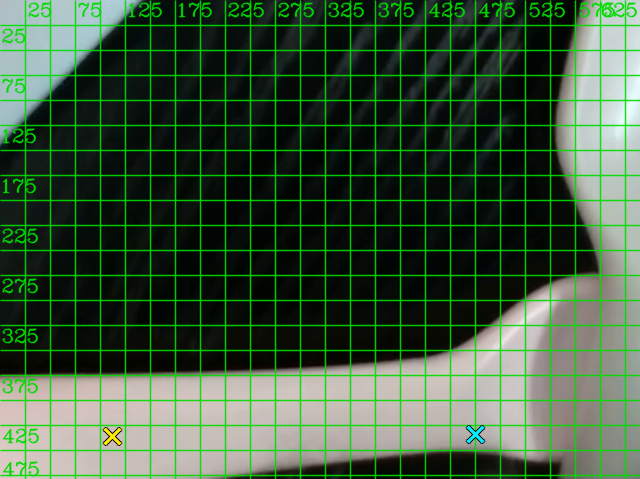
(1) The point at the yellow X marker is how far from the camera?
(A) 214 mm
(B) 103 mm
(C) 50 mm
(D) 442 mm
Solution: (B)
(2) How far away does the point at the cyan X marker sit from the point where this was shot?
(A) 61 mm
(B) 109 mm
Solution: (B)
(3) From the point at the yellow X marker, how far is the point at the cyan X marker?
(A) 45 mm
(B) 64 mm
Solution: (A)
